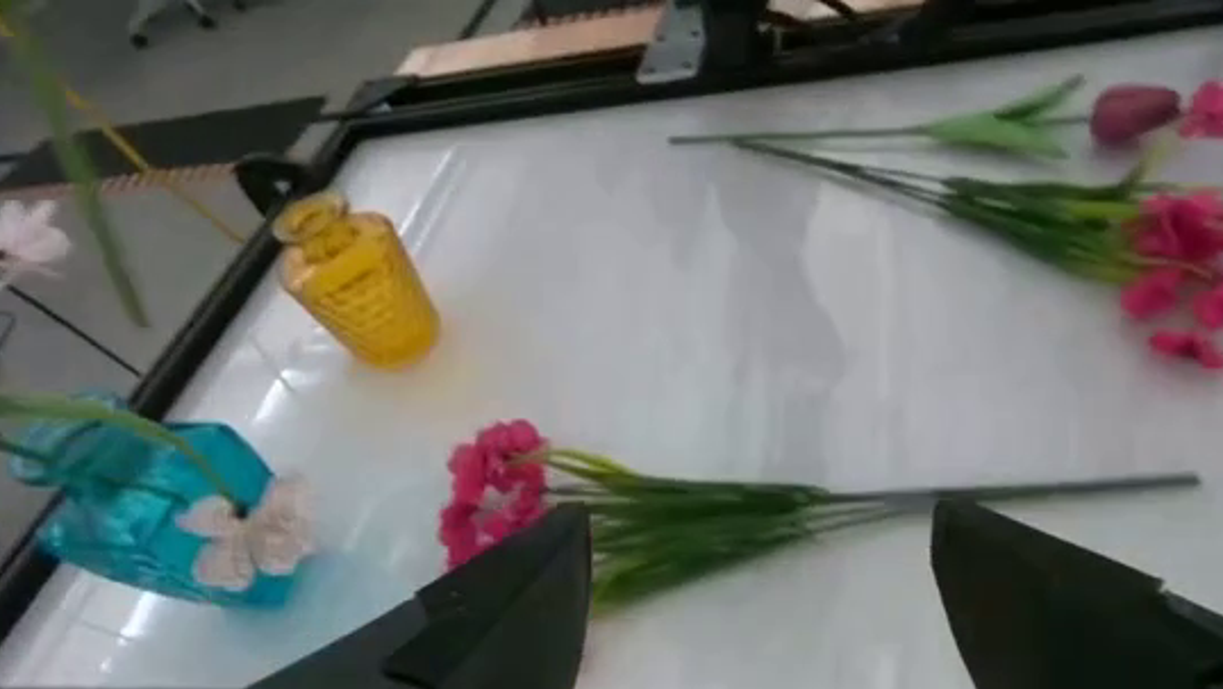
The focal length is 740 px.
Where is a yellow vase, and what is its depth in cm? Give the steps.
Position in the image: (358, 278)
Edge pixels: (315, 320), (399, 237)
Size in pixels = sqrt((399 - 315)^2 + (320 - 237)^2) = 118 px
Real size ≈ 7.2 cm
Distance from the camera = focal length * real size / size in pixels = 740 * 7.2 / 118 = 45.2 cm
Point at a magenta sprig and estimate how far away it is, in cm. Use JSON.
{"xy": [485, 460], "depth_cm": 38.1}
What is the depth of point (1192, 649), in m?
0.063
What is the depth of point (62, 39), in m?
4.123
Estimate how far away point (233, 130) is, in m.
2.893
